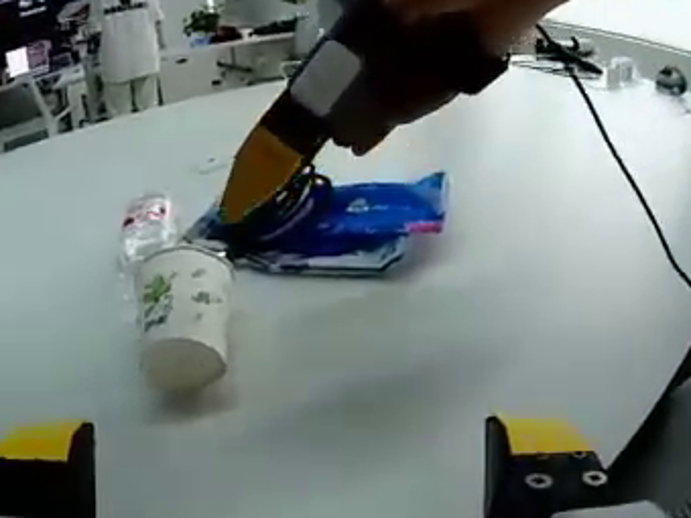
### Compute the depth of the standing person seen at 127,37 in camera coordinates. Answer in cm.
Roughly 239.2 cm.

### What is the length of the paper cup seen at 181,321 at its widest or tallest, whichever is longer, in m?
Roughly 0.096 m.

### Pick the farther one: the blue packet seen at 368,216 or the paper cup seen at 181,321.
The blue packet.

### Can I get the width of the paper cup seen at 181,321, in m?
Roughly 0.057 m.

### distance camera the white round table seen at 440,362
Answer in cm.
Roughly 25.7 cm.

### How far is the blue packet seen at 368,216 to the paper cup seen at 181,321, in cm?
Roughly 20.7 cm.

